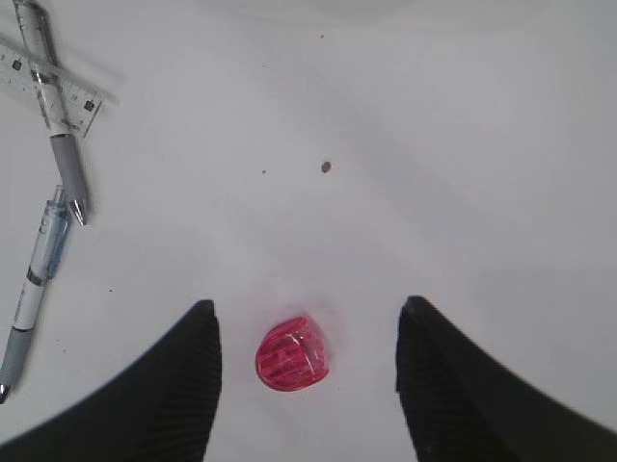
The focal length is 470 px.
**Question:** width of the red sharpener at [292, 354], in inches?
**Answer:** 1.8 inches

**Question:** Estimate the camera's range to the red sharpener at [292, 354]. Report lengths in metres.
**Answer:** 0.278 metres

